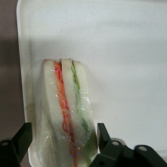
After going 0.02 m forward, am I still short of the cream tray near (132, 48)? yep
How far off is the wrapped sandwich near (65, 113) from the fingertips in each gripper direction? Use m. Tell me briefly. You'd move 0.002 m right, 0.025 m up and 0.019 m back.
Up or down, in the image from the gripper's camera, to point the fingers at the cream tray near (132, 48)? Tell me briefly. It has to go up to point at the cream tray near (132, 48).
